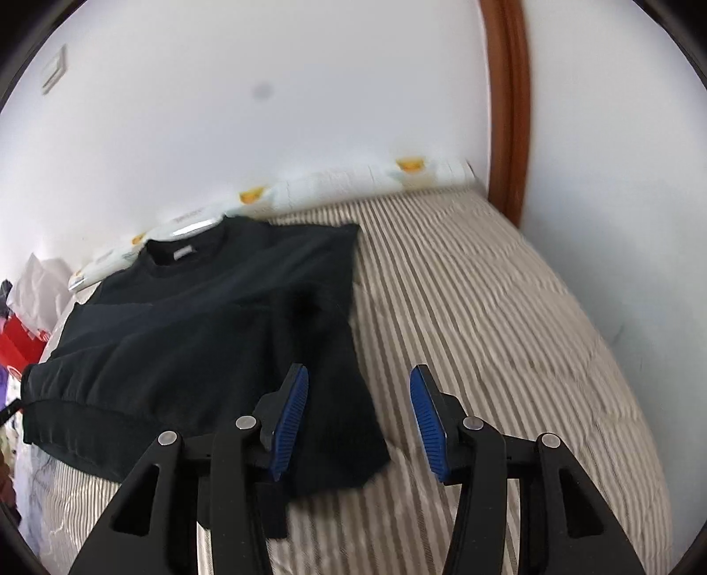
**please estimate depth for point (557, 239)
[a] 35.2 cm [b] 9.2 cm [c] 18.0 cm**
a

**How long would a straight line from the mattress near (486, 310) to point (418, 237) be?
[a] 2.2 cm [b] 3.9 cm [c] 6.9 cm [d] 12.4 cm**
d

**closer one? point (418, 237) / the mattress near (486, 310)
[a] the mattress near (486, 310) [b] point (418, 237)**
a

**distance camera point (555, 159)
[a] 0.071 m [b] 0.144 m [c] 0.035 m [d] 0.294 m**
d

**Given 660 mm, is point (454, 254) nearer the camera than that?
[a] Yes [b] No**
a

